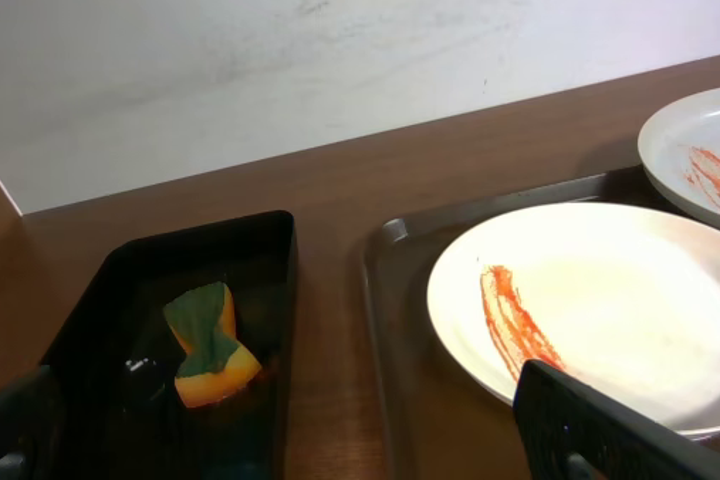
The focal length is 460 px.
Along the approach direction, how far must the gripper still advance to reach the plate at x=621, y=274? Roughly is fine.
around 19cm
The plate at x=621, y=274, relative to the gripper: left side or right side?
right
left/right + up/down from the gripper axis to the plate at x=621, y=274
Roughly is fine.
right: 22cm, then down: 9cm
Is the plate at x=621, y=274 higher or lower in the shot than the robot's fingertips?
higher
